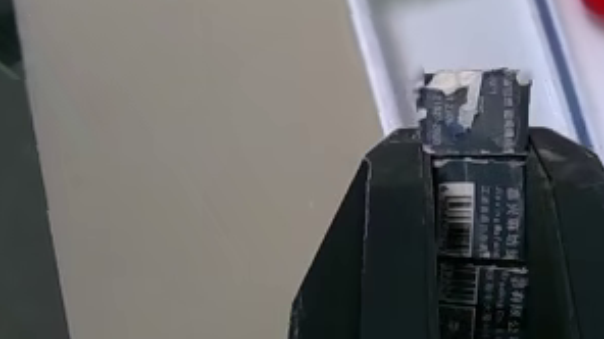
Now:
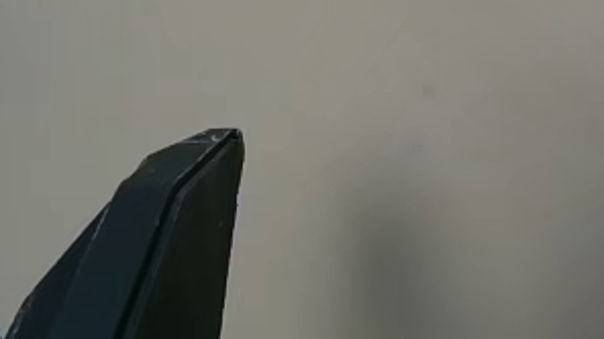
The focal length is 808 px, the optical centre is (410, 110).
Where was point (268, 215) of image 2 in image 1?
out of view
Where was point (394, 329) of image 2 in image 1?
out of view
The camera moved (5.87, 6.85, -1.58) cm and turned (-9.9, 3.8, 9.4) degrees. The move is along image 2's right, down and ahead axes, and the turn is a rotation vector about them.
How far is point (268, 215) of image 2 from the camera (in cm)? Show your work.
In image 1: out of view, so can't triangulate
Depth by eye ≈ 17.2 cm
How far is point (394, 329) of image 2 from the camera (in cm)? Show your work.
In image 1: out of view, so can't triangulate
Depth by eye ≈ 16.8 cm
